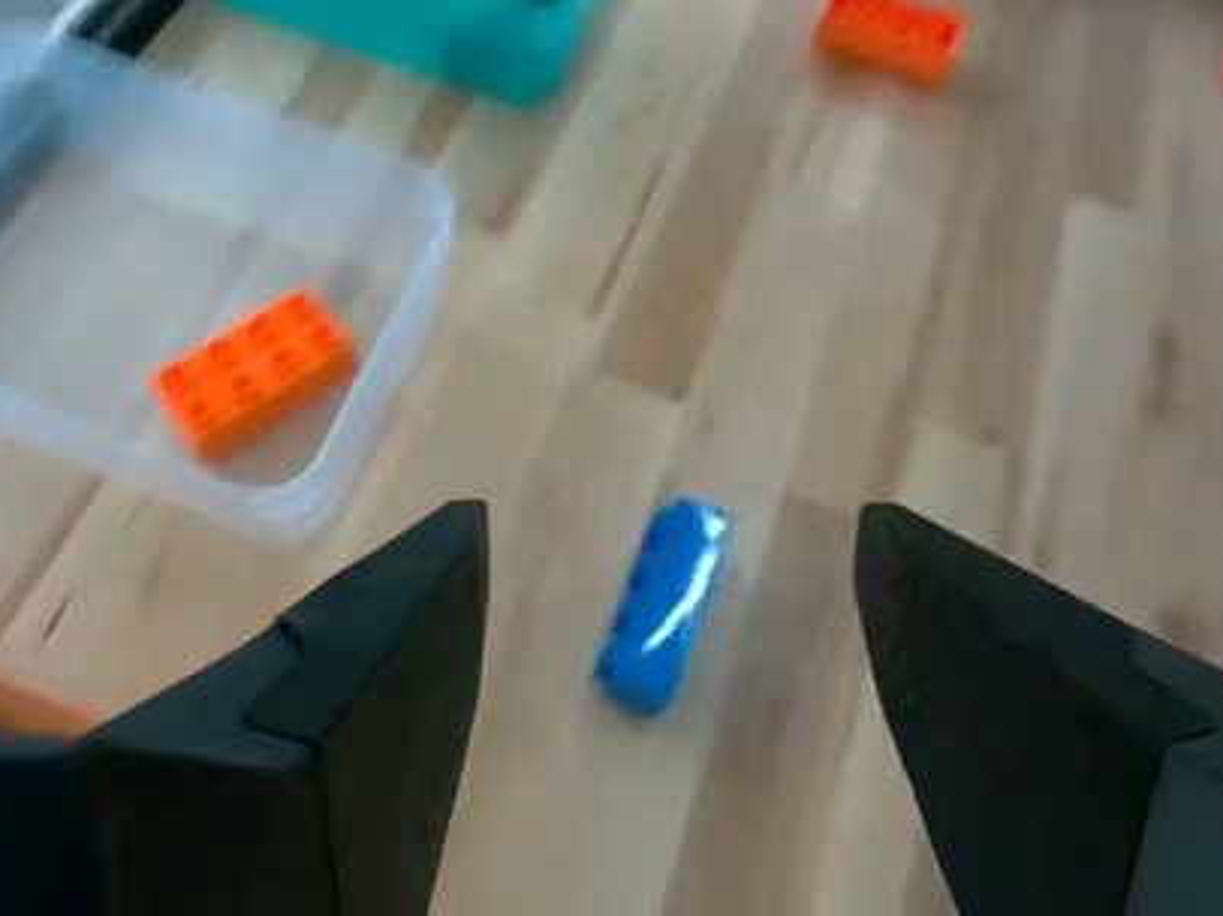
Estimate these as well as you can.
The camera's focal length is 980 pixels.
Not the length, the width: how wide is the blue block seen at [685, 543] in inches? Roughly is fine. Answer: I'd put it at 1 inch.
Length of the blue block seen at [685, 543] in inches? Roughly is fine. Answer: I make the blue block seen at [685, 543] about 3 inches.
At what distance from the camera does the blue block seen at [685, 543] appear in inches? Roughly is fine. Answer: I'd say 12 inches.
